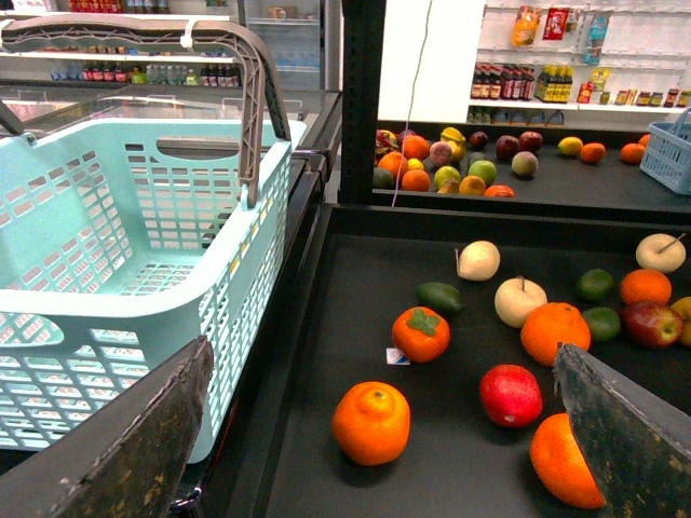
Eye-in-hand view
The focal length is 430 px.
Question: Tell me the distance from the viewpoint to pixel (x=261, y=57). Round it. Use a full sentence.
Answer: The distance from the camera to pixel (x=261, y=57) is 31 cm.

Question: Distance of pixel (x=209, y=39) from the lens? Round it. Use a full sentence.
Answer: From the viewpoint of this photo, pixel (x=209, y=39) is 30 cm away.

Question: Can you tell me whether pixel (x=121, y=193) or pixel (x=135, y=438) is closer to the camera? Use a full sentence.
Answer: Of pixel (x=135, y=438) and pixel (x=121, y=193), the one nearer the lens is pixel (x=135, y=438).

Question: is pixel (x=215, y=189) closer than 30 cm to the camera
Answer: Nope.

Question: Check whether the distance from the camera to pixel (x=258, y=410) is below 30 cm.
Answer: Nope.

